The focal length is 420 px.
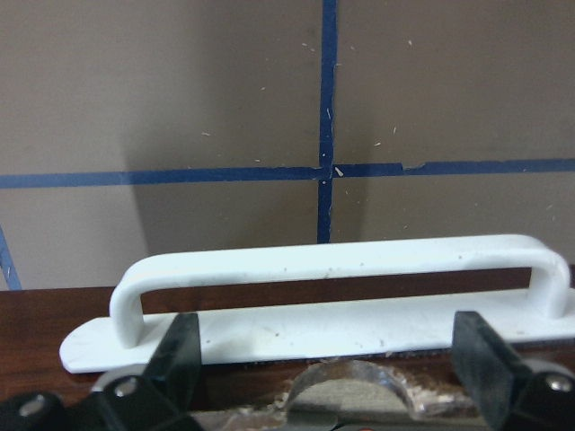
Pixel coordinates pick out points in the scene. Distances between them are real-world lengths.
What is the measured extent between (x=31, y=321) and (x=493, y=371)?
189 millimetres

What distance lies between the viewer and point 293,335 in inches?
6.63

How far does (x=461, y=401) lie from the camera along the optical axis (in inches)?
5.66

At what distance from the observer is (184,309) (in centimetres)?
19.5

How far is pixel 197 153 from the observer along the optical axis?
0.944 feet

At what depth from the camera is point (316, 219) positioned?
31.3 cm

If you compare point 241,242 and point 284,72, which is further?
point 241,242

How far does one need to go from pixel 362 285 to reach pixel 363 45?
15.4 cm

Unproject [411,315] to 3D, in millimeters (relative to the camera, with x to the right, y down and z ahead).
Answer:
(48, 42, 172)

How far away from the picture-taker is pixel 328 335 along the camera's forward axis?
168 millimetres

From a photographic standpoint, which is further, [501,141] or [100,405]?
[501,141]

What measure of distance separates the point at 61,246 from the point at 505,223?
337 mm

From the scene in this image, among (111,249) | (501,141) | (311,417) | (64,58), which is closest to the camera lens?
(311,417)

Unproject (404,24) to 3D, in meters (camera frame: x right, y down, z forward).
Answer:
(0.068, -0.117, 0.259)

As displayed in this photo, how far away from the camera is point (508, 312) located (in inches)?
6.77

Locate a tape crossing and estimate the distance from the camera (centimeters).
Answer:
(325, 171), 29.8 centimeters

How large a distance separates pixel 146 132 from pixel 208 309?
0.470 ft

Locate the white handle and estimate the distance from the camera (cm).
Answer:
(332, 259), 14.9 cm

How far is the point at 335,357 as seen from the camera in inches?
6.38
